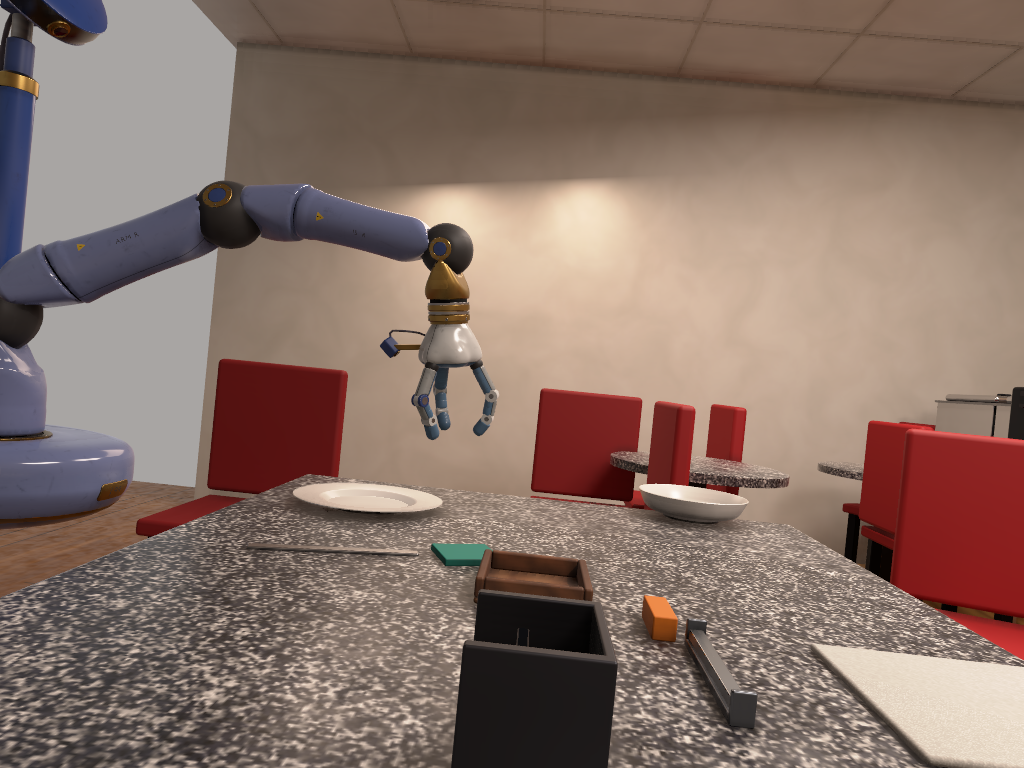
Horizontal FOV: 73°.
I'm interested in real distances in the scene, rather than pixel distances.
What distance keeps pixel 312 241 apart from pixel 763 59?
9.235ft

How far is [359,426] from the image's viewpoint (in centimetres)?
426.6

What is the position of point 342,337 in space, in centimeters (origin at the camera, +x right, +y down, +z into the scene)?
(-104.2, -28.6, 426.8)

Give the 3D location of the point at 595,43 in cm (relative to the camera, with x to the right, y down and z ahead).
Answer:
(46.5, -189.5, 386.4)

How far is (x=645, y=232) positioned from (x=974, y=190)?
1.95 metres

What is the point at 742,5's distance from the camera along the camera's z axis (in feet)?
10.99

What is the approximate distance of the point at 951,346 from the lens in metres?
4.12

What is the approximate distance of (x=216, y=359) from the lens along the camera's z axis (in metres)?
4.30

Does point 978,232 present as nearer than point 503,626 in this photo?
No

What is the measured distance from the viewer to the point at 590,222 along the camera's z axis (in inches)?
165.48

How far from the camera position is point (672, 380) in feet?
13.74

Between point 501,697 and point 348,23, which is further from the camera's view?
point 348,23

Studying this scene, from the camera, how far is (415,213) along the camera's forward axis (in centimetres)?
424.6

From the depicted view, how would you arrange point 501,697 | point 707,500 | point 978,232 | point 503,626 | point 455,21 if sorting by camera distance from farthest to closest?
point 978,232 → point 455,21 → point 707,500 → point 503,626 → point 501,697

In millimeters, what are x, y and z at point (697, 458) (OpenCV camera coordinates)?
(828, 333, 3099)

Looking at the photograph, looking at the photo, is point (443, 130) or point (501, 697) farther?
point (443, 130)

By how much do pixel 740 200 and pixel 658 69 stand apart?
35.92 inches

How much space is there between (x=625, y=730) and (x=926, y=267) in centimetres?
442.7

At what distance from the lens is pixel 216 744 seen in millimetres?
443

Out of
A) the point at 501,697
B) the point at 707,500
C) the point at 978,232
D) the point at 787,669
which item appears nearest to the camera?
the point at 501,697

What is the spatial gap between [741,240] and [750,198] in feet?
0.84

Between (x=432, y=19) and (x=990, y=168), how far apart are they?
11.008 feet

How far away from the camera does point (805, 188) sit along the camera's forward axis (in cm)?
415.1
